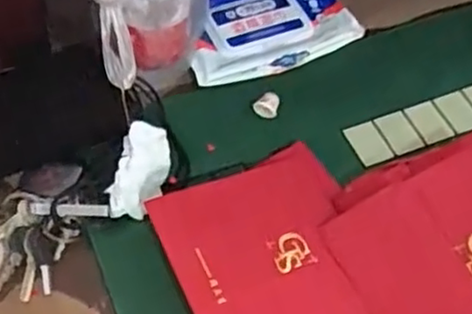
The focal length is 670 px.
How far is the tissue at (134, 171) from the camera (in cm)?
51.9
